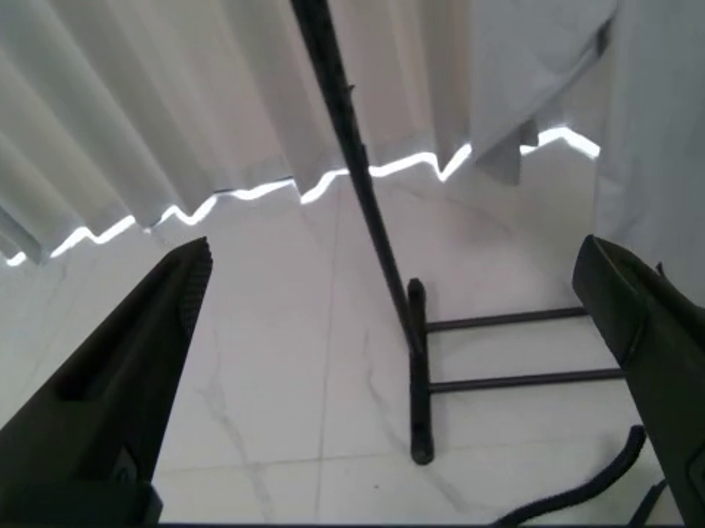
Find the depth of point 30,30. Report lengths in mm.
Approximately 1038 millimeters.
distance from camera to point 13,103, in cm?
Approximately 114.6 centimeters.
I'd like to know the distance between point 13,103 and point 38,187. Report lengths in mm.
Approximately 253 millimeters.
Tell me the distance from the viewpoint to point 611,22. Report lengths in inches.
Approximately 19.4 inches.
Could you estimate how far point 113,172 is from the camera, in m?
Approximately 1.286 meters.
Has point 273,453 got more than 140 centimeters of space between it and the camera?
No.
